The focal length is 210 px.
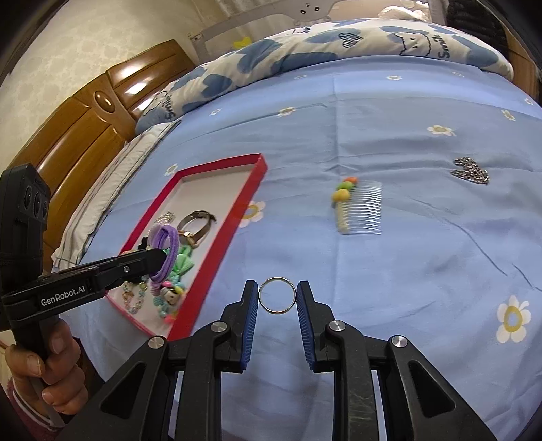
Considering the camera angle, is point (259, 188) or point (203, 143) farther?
point (203, 143)

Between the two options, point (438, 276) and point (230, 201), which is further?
point (230, 201)

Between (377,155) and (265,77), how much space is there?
0.74 metres

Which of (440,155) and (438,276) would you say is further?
(440,155)

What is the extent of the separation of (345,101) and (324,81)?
0.649 ft

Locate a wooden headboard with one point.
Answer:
(83, 134)

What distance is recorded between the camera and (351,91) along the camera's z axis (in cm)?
41.1

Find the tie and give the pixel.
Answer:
(163, 245)

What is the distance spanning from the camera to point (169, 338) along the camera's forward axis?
0.521ft

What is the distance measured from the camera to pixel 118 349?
19.4 centimetres

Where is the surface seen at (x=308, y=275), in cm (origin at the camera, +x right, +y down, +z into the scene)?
(3.5, 5.0, 18.7)

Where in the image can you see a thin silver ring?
[277,294]

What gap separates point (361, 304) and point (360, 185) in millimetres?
141

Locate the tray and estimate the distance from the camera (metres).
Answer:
(216, 244), 0.225 metres

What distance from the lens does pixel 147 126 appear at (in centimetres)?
86.3

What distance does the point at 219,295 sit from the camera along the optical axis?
0.676 feet

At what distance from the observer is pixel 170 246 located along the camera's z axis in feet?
0.53

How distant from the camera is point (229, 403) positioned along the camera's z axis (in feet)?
0.41

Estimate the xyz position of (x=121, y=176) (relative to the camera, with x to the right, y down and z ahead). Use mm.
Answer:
(-545, -168, 611)

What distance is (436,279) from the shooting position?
133 mm

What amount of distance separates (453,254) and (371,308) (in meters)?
0.10
